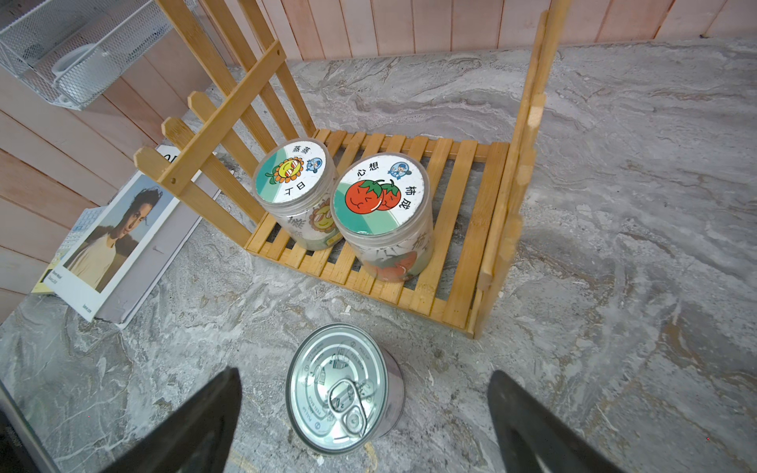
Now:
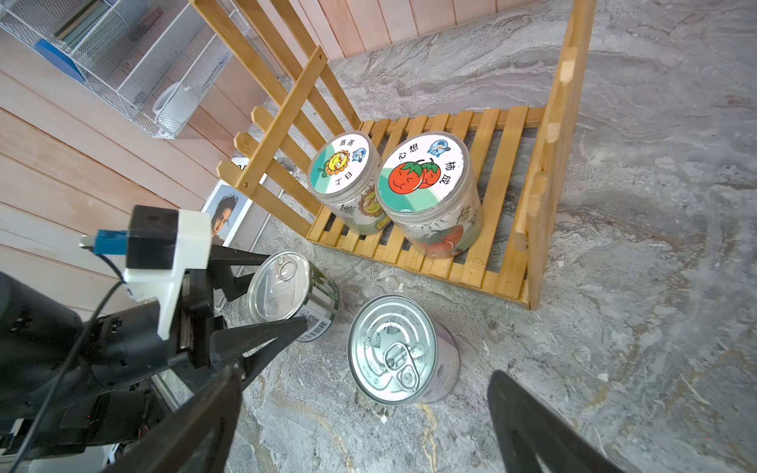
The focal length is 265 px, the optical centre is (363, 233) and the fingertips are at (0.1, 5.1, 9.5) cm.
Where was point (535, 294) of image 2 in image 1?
[481, 325]
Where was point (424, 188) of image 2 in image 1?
[383, 210]
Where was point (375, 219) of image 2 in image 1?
[326, 235]
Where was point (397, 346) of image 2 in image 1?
[344, 383]
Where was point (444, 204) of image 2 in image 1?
[403, 229]
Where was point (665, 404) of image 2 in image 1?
[584, 432]
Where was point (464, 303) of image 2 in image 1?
[411, 330]
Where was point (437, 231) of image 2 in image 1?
[392, 255]
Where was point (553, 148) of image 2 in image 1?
[522, 190]
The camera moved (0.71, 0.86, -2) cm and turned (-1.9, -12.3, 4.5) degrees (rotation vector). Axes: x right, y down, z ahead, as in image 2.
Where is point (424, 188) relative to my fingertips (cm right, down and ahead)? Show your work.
Same point in image 1: (383, 210)
Lens distortion: small
Without the rotation = (383, 210) rotated by (1.9, 12.3, -4.5) degrees = (440, 196)
Disparity in x = 440 - 424 = 16 px
Pixels from centre = 440 - 363 = 77 px
Depth = (focal length · move right - pixels from centre · move ahead) / disparity = (265 · 0.71 - 77 · (-2)) / 16 = (188.15 - (-154)) / 16 = 342.15 / 16 = 21.4 cm
Right of the camera ≈ 5.0 cm
Down from the camera ≈ -3.4 cm
Offset = (right, down, depth) - fingertips = (5.0, -3.4, 21.4) - (0.1, 5.1, 9.5) = (4.9, -8.5, 11.9) cm
Between the fingers? no
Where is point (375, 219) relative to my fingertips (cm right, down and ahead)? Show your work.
Same point in image 1: (326, 235)
Lens distortion: small
Without the rotation = (326, 235) rotated by (1.9, 12.3, -4.5) degrees = (383, 227)
Disparity in x = 383 - 375 = 8 px, too small to triangulate
Estimated depth ≈ 31.5 cm
Right of the camera ≈ 1.5 cm
Down from the camera ≈ -1.5 cm
Offset = (right, down, depth) - fingertips = (1.5, -1.5, 31.5) - (0.1, 5.1, 9.5) = (1.4, -6.6, 22.0) cm
Between the fingers? no
